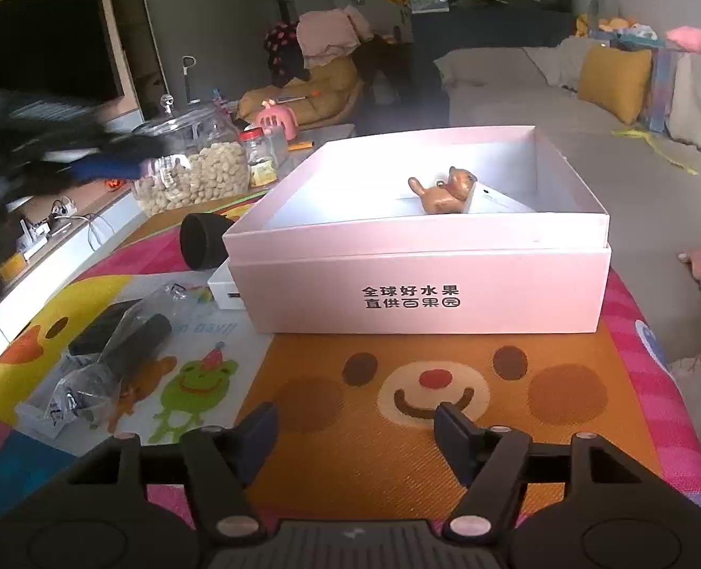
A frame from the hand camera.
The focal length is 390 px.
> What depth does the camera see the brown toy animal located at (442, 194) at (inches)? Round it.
Maybe 12 inches.
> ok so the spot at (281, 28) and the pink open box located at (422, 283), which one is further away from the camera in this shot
Probably the spot at (281, 28).
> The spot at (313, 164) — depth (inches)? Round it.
The camera is 13 inches from the spot at (313, 164).
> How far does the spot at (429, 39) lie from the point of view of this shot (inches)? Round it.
Looks like 74 inches.
